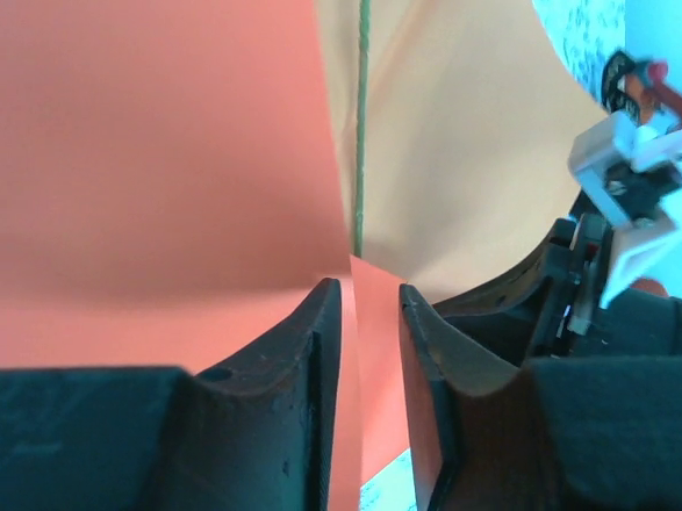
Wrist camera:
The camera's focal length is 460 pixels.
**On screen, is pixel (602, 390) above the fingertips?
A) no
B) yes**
A

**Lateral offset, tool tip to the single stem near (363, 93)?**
left 0.005 m

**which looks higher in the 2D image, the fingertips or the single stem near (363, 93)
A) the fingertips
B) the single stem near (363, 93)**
B

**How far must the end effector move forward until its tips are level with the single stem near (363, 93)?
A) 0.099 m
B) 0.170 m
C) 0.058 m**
B

